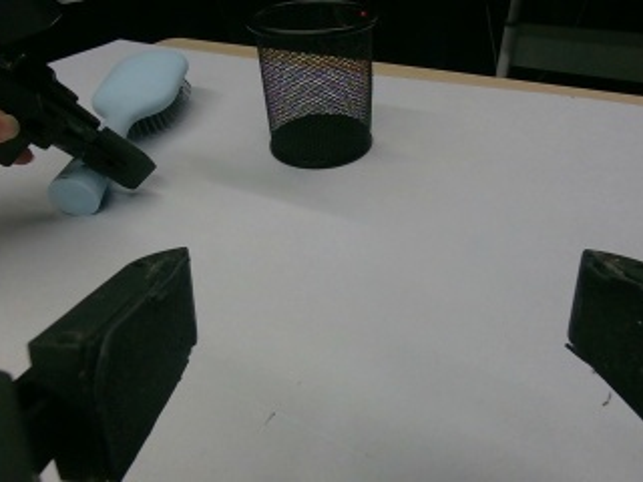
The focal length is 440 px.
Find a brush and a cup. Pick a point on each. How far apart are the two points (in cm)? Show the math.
Brush: pixel (141, 95), depth: about 36.3 cm
Cup: pixel (312, 33), depth: about 26.2 cm
Gap in the image plane: about 15.0 cm
Depth gap = 36.3 - 26.2 = 10.1 cm
Straight-line distance = sqrt(gap in the image plane^2 + depth gap^2) = sqrt(15.0^2 + 10.1^2) = 18.1 cm
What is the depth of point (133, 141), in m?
0.38
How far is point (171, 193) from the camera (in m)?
0.31
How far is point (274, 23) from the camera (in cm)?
31.4
